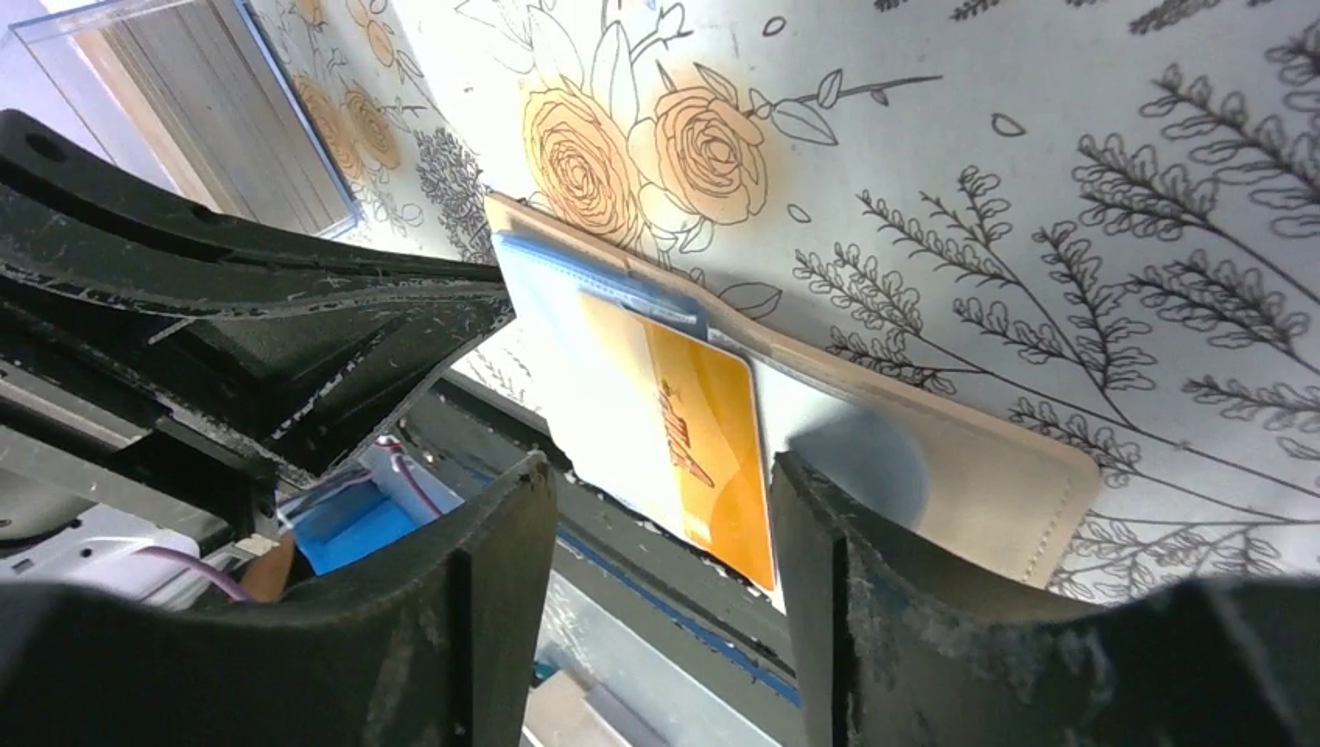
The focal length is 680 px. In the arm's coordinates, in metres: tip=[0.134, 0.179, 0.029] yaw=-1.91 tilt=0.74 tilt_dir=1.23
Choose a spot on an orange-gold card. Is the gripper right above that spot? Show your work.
Orange-gold card: at (676, 389)
Going straight down, the gripper lands at: (715, 415)
Error right in the image ≈ -0.012 m
Error up in the image ≈ 0.001 m
Image right, in the arm's axes = (cos(yaw), sin(yaw)) = (cos(-1.91), sin(-1.91)) = (-0.333, -0.943)
Image up, in the arm's axes = (-sin(yaw), cos(yaw)) = (0.943, -0.333)
Move = error right × image right + error up × image up = -0.012 × (-0.333, -0.943) + 0.001 × (0.943, -0.333) = (0.005, 0.011) m
Goal = tip + move = (0.134, 0.179) + (0.005, 0.011) = (0.139, 0.190) m
Distance to move = √(0.005² + 0.011²) = 0.012 m
Lined up (within 0.02 m)? 0.012 < 0.02, so yes
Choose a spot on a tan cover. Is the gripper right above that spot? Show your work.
Tan cover: at (1015, 483)
Going straight down, the gripper lands at: (715, 415)
Error right in the image ≈ 0.059 m
Error up in the image ≈ 0.027 m, after correcting for the viewing angle (in raw pixels, the point is below the landing spot)
Image right, in the arm's axes = (cos(yaw), sin(yaw)) = (cos(-1.91), sin(-1.91)) = (-0.333, -0.943)
Image up, in the arm's axes = (-sin(yaw), cos(yaw)) = (0.943, -0.333)
Move = error right × image right + error up × image up = 0.059 × (-0.333, -0.943) + 0.027 × (0.943, -0.333) = (0.006, -0.065) m
Goal = tip + move = (0.134, 0.179) + (0.006, -0.065) = (0.140, 0.114) m
Distance to move = √(0.006² + (-0.065)²) = 0.065 m
Lined up (within 0.02 m)? 0.065 ≥ 0.02, so no
